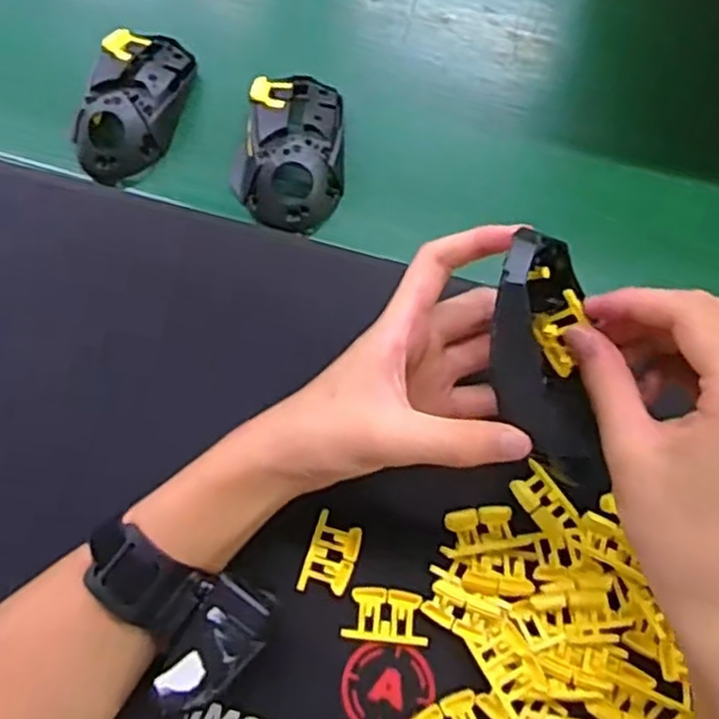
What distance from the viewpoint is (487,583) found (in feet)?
1.291

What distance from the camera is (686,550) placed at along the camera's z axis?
0.978 feet

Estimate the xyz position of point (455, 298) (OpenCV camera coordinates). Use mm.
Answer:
(48, -31, 382)

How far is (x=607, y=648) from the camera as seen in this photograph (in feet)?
1.266

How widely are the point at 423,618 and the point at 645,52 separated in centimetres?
46.4

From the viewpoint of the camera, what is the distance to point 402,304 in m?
0.353

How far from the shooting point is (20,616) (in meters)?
0.351

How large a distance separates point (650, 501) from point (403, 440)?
102 mm

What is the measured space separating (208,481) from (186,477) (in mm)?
14

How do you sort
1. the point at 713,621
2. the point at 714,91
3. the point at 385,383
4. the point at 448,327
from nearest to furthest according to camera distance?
the point at 713,621, the point at 385,383, the point at 448,327, the point at 714,91

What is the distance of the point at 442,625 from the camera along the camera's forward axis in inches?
15.49

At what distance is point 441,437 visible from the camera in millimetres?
326

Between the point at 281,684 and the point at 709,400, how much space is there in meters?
0.256

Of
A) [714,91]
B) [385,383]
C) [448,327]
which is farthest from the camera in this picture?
[714,91]

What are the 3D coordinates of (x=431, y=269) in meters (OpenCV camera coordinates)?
(0.034, -0.043, 0.356)

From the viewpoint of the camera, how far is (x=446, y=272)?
358 millimetres

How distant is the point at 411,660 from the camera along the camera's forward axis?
398 millimetres

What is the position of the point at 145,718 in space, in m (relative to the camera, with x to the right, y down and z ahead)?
(-0.108, 0.181, 0.379)

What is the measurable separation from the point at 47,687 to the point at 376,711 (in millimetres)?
163

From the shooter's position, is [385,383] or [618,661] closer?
[385,383]

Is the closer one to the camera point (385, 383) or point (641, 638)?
point (385, 383)

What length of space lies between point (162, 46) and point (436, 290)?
1.015ft

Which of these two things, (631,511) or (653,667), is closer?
(631,511)
